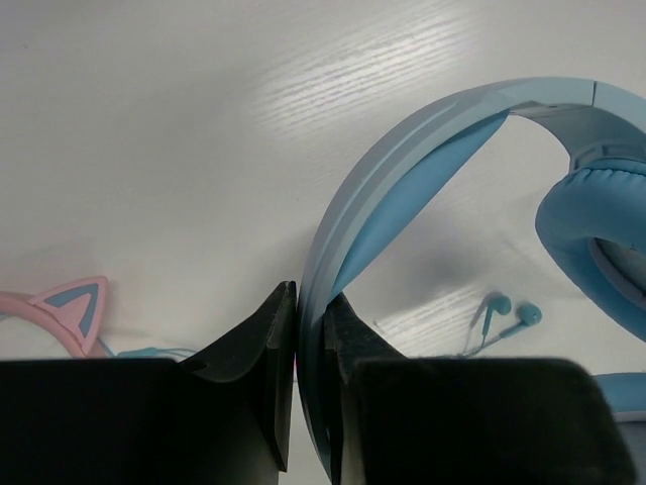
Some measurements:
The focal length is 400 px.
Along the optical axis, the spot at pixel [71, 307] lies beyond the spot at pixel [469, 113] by 0.146 m.
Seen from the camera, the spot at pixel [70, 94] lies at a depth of 0.270 m.
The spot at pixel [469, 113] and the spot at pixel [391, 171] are 0.029 m apart.
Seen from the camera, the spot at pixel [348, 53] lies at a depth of 0.288 m.
